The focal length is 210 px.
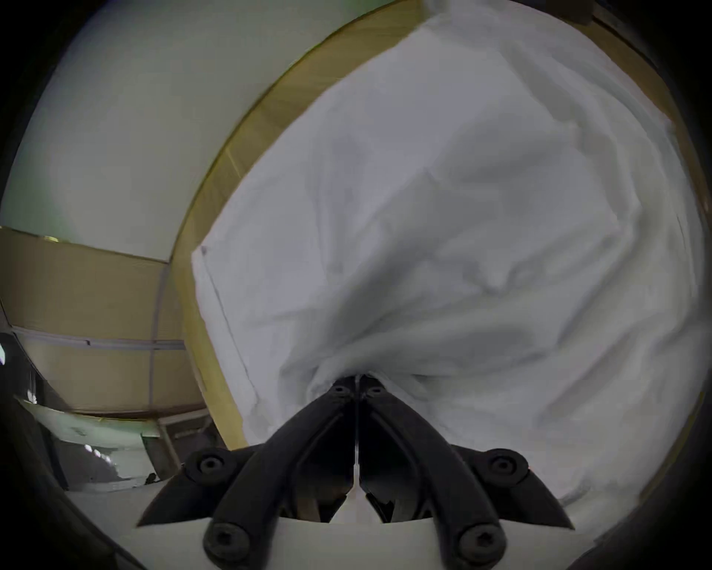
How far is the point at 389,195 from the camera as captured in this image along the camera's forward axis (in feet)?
0.424

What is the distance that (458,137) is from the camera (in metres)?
0.108

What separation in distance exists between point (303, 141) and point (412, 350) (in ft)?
0.711

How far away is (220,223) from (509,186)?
0.321m

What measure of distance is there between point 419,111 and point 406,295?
0.461 feet

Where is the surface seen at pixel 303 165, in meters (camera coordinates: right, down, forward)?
(-0.050, -0.115, 0.177)

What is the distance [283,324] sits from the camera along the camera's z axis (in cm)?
16.9

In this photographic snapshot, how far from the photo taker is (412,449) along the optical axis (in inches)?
2.05

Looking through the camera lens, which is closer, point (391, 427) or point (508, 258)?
point (391, 427)

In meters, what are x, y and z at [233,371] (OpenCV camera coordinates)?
(-0.145, 0.100, 0.208)

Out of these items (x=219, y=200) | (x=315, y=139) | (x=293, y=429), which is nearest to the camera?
(x=293, y=429)

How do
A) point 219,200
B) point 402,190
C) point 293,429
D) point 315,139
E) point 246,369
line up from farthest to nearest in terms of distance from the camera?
1. point 219,200
2. point 246,369
3. point 315,139
4. point 402,190
5. point 293,429

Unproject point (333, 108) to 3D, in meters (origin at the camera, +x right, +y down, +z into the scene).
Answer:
(-0.023, -0.184, 0.168)

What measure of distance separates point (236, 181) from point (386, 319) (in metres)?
0.272

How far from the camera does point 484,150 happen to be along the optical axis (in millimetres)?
101

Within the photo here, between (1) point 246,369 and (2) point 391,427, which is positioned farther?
(1) point 246,369

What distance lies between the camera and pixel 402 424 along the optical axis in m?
0.065

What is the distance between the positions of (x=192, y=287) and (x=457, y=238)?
14.72 inches

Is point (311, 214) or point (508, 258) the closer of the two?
point (508, 258)

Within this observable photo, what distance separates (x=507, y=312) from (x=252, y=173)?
0.290m

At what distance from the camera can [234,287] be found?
0.213m

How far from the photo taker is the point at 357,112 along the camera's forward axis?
0.150 meters

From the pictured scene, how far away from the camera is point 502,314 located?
95 mm
